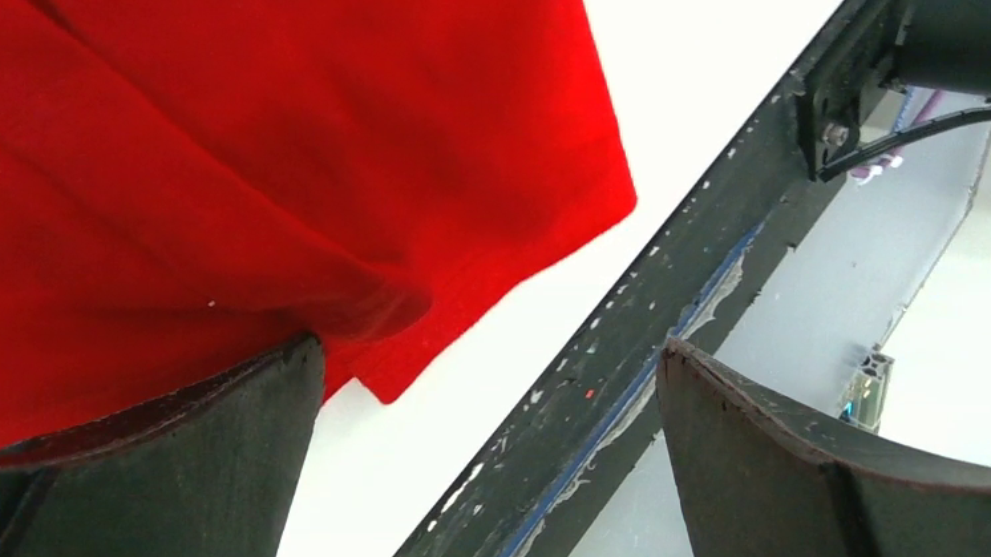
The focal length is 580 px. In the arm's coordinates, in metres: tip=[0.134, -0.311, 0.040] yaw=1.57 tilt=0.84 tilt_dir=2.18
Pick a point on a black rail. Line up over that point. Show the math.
Black rail: pixel (640, 340)
Where the gripper would land: (430, 309)
Offset right in the image ≈ 0.123 m
Offset up in the image ≈ -0.064 m
Image right, in the arm's axes = (cos(yaw), sin(yaw)) = (cos(1.57), sin(1.57)) = (0.001, 1.000)
Image up, in the arm's axes = (-sin(yaw), cos(yaw)) = (-1.000, 0.001)
Move = offset right × image right + offset up × image up = 0.123 × (0.001, 1.000) + (-0.064) × (-1.000, 0.001) = (0.064, 0.123) m
Goal = tip + move = (0.134, -0.311) + (0.064, 0.123) = (0.198, -0.188) m
Distance to move = √(0.064² + 0.123²) = 0.139 m
Lined up before moving (within 0.02 m)? 0.139 ≥ 0.02, so no
